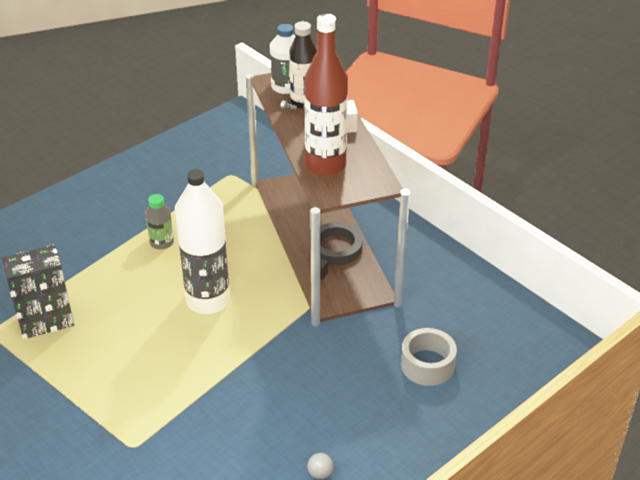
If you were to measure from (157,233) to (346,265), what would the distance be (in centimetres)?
39.3

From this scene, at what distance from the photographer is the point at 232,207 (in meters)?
2.312

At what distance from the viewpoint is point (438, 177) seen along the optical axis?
2.187 meters

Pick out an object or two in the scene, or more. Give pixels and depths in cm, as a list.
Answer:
- box (38, 291): 195.9 cm

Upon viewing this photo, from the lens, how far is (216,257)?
6.513 ft

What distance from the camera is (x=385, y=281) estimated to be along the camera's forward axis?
2128mm

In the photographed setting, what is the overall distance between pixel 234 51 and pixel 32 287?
7.596ft

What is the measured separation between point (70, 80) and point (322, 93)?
7.716 feet

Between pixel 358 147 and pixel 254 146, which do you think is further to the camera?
pixel 254 146

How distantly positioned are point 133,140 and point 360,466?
2.130 metres

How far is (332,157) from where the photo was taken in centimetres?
191.7

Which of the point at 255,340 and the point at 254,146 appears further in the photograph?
the point at 254,146

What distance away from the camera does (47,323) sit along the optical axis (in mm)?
2016

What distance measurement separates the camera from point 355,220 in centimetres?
226.9

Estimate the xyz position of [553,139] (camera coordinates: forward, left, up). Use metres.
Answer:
(3.675, -0.807, 0.348)

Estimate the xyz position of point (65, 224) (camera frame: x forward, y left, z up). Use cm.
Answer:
(227.5, 54.5, 3.3)

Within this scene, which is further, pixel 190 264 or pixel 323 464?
pixel 190 264

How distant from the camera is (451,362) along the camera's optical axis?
192.3 centimetres
